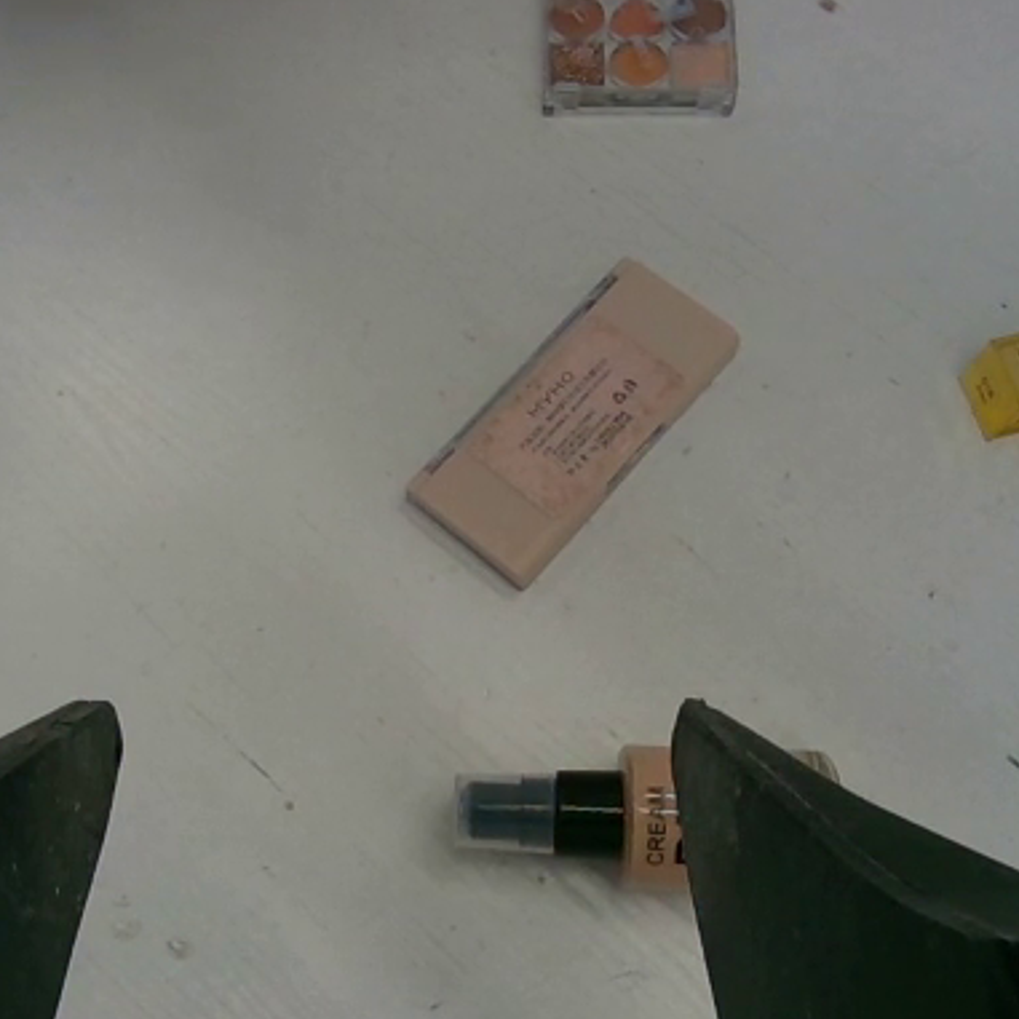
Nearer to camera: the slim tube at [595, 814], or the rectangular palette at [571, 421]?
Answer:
The slim tube is nearer the lens.
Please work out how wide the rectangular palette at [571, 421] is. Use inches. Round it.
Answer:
Just about 2in.
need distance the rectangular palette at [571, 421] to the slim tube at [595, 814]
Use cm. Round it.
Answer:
Somewhere around 12cm.
